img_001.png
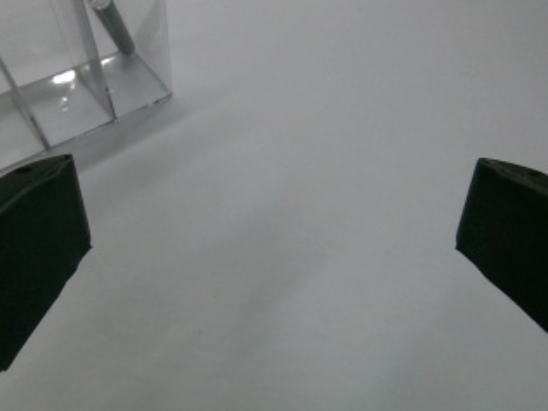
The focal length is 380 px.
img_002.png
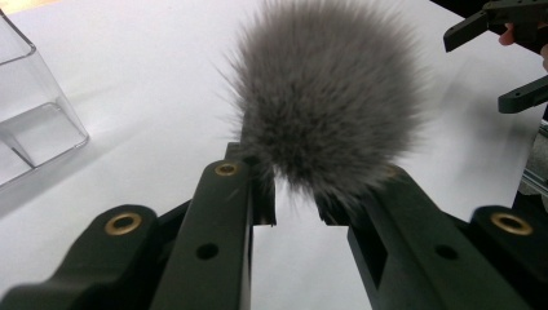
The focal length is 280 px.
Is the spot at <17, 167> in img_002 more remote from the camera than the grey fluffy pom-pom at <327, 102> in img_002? Yes
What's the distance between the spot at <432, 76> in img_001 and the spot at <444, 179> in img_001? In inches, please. 3.8 inches
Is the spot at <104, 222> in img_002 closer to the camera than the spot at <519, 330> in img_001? Yes
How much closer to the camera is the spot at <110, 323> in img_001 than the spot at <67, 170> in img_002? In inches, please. 1.9 inches
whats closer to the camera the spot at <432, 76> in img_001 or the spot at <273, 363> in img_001 The spot at <273, 363> in img_001
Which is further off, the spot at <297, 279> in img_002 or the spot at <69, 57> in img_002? The spot at <69, 57> in img_002
